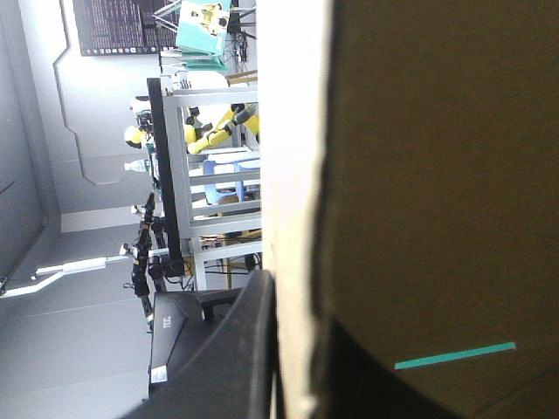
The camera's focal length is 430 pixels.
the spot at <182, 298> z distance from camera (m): 1.68
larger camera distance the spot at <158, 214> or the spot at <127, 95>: spot at <127, 95>
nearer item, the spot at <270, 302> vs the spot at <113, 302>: spot at <270, 302>
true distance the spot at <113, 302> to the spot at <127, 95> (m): 2.50
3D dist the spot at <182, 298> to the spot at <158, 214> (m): 0.93
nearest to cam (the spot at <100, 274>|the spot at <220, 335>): spot at <220, 335>
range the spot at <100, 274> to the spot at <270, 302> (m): 4.84
